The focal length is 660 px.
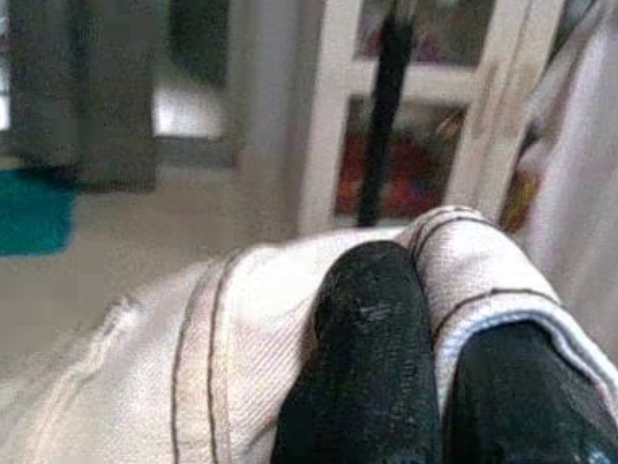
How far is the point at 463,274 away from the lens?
0.076 metres

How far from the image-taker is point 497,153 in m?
1.188

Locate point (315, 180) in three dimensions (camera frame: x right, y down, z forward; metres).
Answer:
(0.013, -0.090, 1.172)

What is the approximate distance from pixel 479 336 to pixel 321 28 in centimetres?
99.9

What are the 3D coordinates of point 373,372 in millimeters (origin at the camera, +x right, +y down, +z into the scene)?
(6, 14, 64)

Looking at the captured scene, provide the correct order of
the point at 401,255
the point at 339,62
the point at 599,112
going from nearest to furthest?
the point at 401,255
the point at 599,112
the point at 339,62

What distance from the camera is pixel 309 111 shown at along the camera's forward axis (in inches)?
44.33

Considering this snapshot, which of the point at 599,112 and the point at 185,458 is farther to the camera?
the point at 599,112

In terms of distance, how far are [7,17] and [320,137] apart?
550 millimetres

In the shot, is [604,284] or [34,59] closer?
[604,284]

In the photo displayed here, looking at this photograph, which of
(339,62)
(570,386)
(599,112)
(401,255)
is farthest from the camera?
(339,62)

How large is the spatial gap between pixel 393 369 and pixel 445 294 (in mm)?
15

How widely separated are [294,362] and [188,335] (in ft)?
0.060

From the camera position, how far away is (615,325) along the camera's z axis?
0.740 metres

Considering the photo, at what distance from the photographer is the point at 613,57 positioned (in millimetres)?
635

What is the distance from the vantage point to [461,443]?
0.207 ft

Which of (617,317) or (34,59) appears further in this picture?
(34,59)

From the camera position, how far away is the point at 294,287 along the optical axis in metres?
0.107

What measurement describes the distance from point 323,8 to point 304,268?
957 mm

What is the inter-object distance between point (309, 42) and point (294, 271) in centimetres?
106.1

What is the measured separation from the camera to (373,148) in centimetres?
57.6

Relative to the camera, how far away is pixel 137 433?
100 millimetres

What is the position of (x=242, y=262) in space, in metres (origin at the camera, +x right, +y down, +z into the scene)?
(-0.011, 0.005, 0.116)
